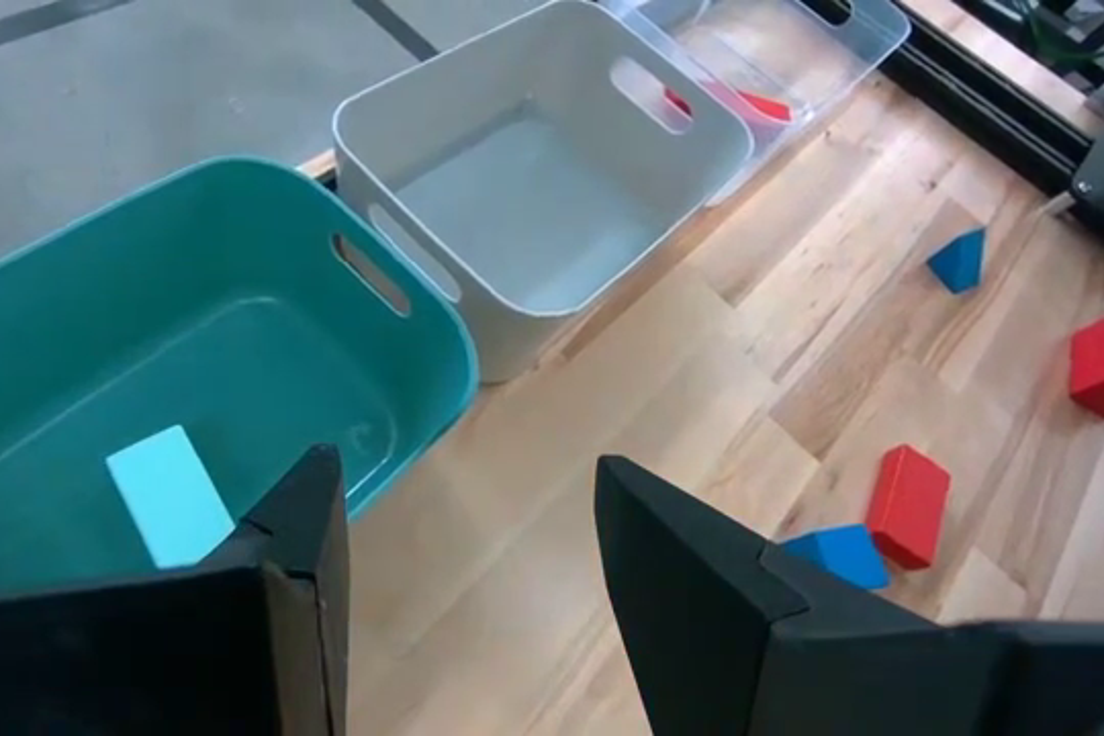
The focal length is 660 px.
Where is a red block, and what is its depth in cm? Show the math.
Location: (904, 512)
Opposite edges: (873, 498), (941, 515)
Size in pixels = sqrt((941 - 873)^2 + (515 - 498)^2) = 70 px
Actual size ≈ 3.5 cm
Distance from the camera = focal length * actual size / size in pixels = 660 * 3.5 / 70 = 33.0 cm
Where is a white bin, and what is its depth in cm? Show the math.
Location: (520, 174)
Opposite edges: (434, 60), (628, 268)
Size in pixels = sqrt((628 - 434)^2 + (268 - 60)^2) = 284 px
Actual size ≈ 16.0 cm
Distance from the camera = focal length * actual size / size in pixels = 660 * 16.0 / 284 = 37.2 cm
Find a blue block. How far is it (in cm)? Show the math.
Location: (955, 264)
Opposite edges: (941, 280), (982, 249)
Size in pixels = sqrt((982 - 941)^2 + (280 - 249)^2) = 51 px
Actual size ≈ 3.3 cm
Distance from the camera = focal length * actual size / size in pixels = 660 * 3.3 / 51 = 42.7 cm
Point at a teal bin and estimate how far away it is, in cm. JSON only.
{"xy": [219, 315], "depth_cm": 31.4}
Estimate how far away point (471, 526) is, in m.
0.30
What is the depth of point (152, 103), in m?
1.46
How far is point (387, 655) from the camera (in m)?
0.27
